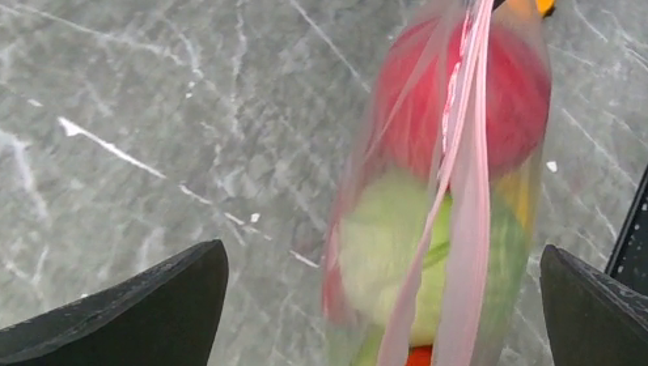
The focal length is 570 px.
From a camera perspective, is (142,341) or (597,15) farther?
(597,15)

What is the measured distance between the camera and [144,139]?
0.467 meters

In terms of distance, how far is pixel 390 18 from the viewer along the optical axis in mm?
513

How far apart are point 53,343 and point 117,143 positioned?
40.2cm

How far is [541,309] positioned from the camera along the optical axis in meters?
0.405

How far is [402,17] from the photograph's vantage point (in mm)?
512

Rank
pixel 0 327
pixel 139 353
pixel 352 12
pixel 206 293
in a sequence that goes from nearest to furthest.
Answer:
pixel 139 353, pixel 206 293, pixel 0 327, pixel 352 12

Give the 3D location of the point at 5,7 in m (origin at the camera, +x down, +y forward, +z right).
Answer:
(-0.149, 0.520, -0.266)

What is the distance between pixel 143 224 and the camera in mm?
439

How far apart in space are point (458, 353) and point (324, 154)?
1.083ft

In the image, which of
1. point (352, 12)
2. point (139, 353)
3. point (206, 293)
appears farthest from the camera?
point (352, 12)

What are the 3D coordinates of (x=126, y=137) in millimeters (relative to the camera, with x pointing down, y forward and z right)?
(-35, 468, -152)

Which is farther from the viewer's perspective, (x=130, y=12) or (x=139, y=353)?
(x=130, y=12)

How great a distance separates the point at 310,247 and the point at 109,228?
0.147 meters

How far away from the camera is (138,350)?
0.345 ft

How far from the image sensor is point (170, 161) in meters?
0.459

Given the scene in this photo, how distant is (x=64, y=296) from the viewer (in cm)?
41.9

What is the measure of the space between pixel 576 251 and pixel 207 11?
0.375 metres

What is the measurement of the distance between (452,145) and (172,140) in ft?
1.178

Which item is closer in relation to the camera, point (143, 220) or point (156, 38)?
point (143, 220)

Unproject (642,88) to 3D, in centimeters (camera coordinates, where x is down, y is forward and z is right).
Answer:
(-8.7, 48.0, 29.0)

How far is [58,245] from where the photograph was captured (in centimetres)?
43.4

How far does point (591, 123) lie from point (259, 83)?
0.287 m
